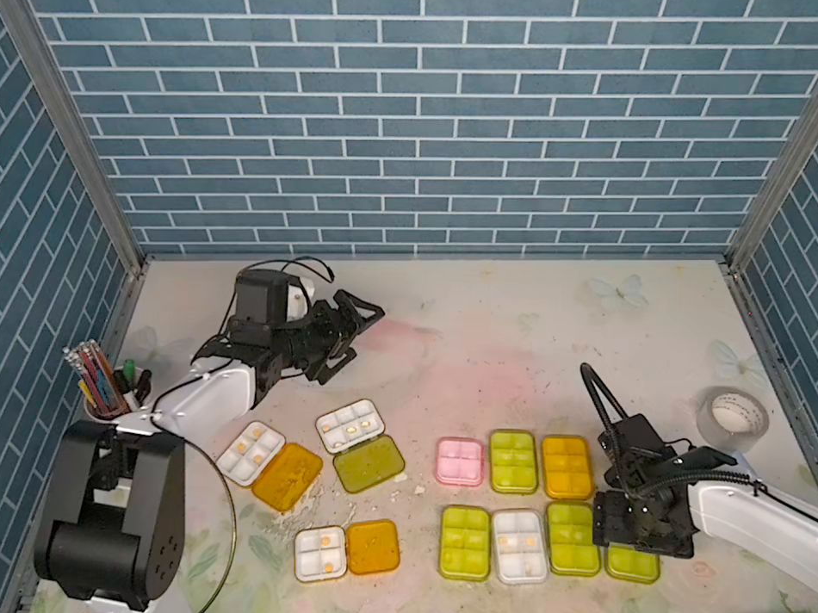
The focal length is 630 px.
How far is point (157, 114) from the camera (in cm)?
103.0
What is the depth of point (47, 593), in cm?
84.4
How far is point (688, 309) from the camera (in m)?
1.187
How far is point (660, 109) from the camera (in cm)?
102.9
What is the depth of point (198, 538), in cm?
89.1
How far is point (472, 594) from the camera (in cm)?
84.5
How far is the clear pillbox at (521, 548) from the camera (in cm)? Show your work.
Endpoints: (521, 509), (521, 587)
Physical size ≈ 10.4 cm
Apparent size = 587 - 509 = 78 px
Distance = focal length × physical size / apparent size = 630 × 10.4 / 78 = 84.0 cm
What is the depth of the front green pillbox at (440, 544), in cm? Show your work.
Endpoints: (440, 510), (440, 578)
Physical size ≈ 9.1 cm
Apparent size = 578 - 510 = 68 px
Distance = focal length × physical size / apparent size = 630 × 9.1 / 68 = 84.3 cm
